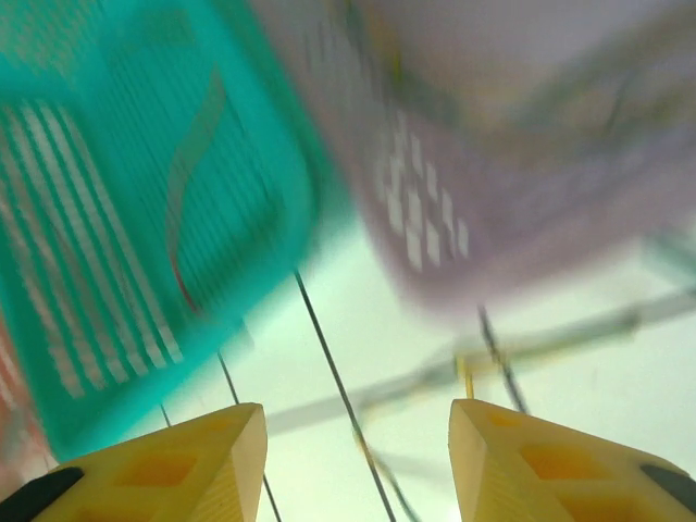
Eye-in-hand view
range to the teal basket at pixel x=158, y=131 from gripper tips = 324mm
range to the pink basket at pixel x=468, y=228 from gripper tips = 139mm
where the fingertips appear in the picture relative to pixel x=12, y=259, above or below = below
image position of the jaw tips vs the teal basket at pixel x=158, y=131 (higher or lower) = lower
